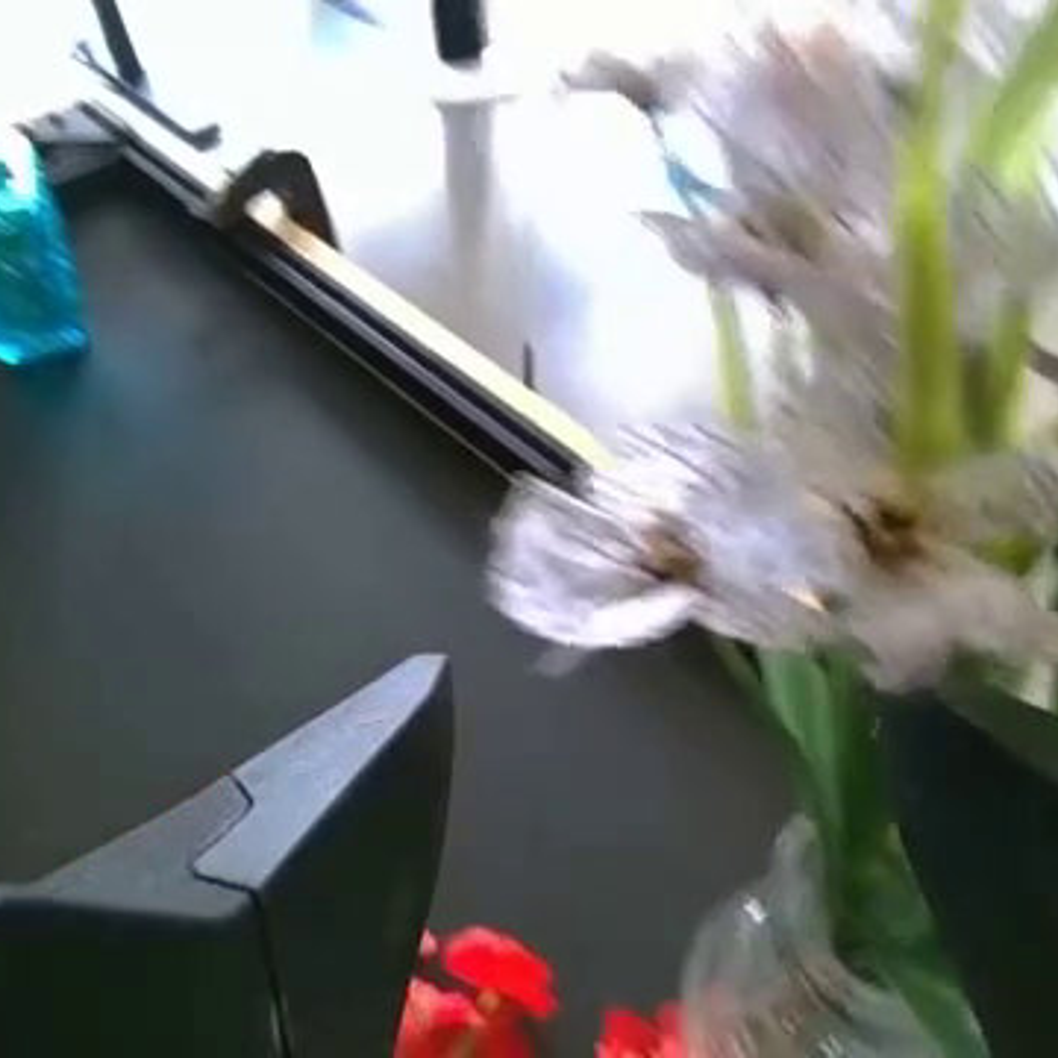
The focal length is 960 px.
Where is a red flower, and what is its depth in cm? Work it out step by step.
Position in the image: (489, 959)
Edge pixels: (447, 941), (553, 991)
Size in the image = √((553 - 447)² + (991 - 941)²) = 117 px
Real size ≈ 3.7 cm
Distance = focal length × real size / size in the image = 960 × 3.7 / 117 = 30.4 cm
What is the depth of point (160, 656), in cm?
38.1
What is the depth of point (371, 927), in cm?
7.7
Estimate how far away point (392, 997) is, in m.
0.083
